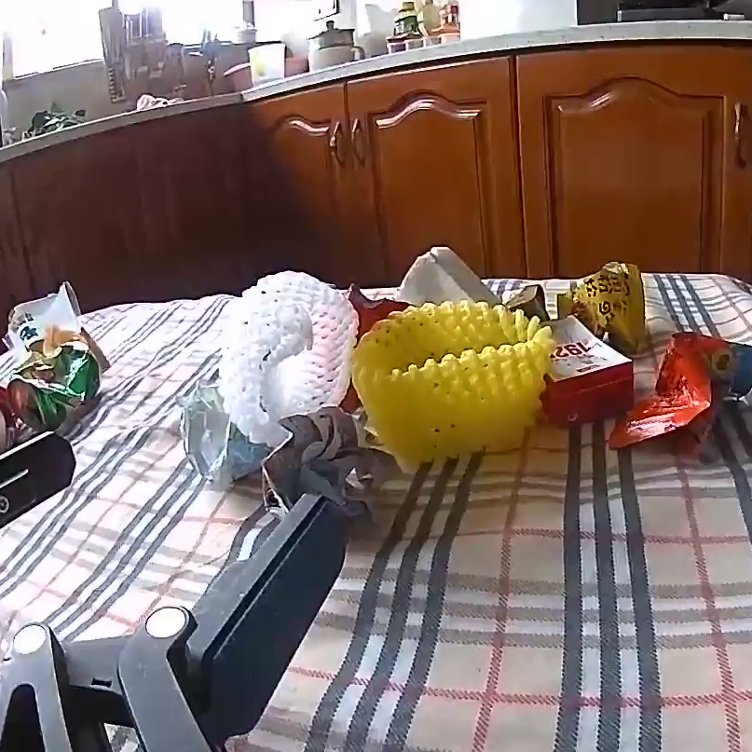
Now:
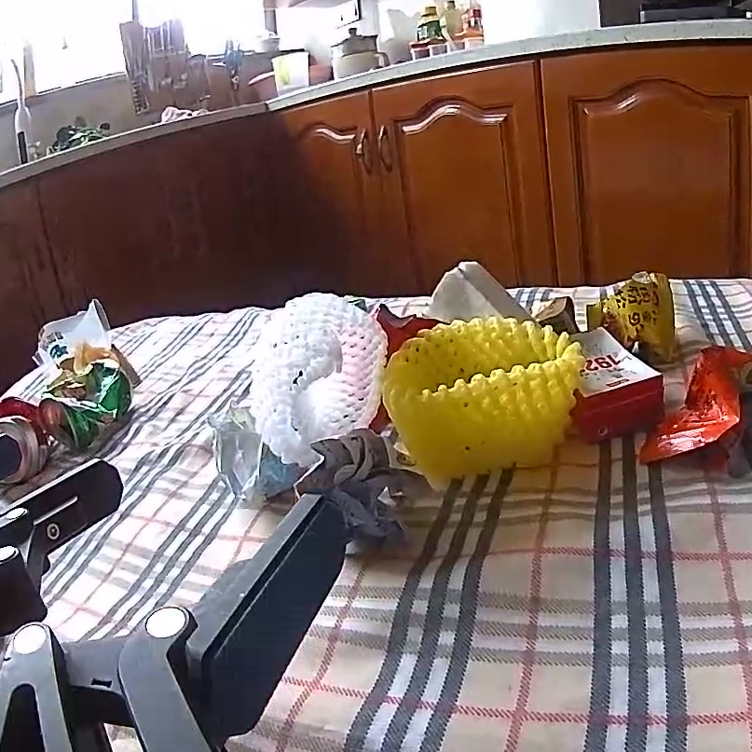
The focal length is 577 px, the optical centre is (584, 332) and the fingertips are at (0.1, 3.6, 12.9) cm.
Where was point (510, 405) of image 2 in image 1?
[481, 387]
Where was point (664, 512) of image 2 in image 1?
[635, 496]
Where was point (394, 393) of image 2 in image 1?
[364, 374]
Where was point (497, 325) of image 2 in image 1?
[468, 309]
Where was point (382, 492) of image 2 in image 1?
[350, 473]
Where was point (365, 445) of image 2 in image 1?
[334, 424]
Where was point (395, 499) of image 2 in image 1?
[363, 481]
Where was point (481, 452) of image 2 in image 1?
[451, 434]
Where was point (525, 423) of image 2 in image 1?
[495, 405]
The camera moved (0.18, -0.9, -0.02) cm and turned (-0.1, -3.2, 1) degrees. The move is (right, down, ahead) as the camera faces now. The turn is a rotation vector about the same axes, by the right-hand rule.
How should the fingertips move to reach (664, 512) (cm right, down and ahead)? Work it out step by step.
Same point in image 1: (635, 496)
Lens distortion: too large to triangulate
Depth by eye ≈ 25.0 cm
Right of the camera ≈ 3.6 cm
Down from the camera ≈ 8.1 cm
Offset = (right, down, depth) - fingertips = (3.6, 8.1, 25.0) - (0.1, 3.6, 12.9) = (3.5, 4.5, 12.1) cm
If I closed now, would that point be between the fingertips? no
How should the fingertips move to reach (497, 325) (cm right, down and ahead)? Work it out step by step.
Same point in image 1: (468, 309)
Lens distortion: too large to triangulate
Depth by eye ≈ 31.9 cm
Right of the camera = (x - centre x) · depth / focal length = (497 - 584) · 31.9 / 577 = -4.8 cm
Down from the camera = (y - centre y) · depth / focal length = (325 - 332) · 31.9 / 577 = -0.4 cm
Offset = (right, down, depth) - fingertips = (-4.8, -0.4, 31.9) - (0.1, 3.6, 12.9) = (-4.9, -4.0, 19.0) cm
If I closed now, would that point be between the fingertips? no
